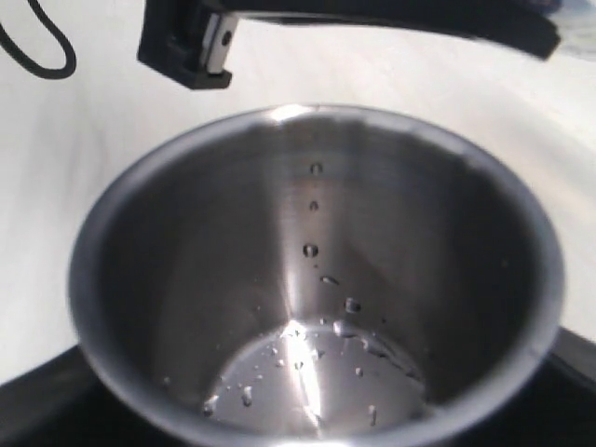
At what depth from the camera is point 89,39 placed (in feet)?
1.13

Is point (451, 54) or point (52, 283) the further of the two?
point (451, 54)

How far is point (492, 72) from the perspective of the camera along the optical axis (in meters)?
0.28

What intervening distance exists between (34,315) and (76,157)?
0.10 m

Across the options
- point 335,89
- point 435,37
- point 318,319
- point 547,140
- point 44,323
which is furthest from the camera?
point 435,37

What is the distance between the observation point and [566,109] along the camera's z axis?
0.24m

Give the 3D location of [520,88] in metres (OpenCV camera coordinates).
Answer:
(0.126, -0.065, 0.262)

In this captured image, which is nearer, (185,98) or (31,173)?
(31,173)

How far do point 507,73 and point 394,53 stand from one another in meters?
0.07

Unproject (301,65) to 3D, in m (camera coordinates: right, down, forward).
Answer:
(0.003, -0.090, 0.298)

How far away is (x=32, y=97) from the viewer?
283 mm

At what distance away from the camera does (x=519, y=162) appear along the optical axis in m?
0.21

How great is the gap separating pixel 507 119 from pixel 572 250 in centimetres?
9.0

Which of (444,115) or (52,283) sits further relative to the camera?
(444,115)

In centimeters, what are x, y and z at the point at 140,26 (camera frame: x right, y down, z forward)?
(-12.3, -13.9, 36.2)

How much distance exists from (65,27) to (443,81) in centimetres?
29.4

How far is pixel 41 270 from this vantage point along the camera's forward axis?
179 millimetres

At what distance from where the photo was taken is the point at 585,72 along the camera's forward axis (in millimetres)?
273

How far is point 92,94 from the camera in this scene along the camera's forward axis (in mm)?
283

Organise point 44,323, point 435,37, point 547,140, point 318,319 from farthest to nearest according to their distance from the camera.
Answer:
point 435,37, point 547,140, point 44,323, point 318,319

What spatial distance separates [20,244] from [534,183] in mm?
218

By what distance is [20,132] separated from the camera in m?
0.25

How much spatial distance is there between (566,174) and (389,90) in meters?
0.10
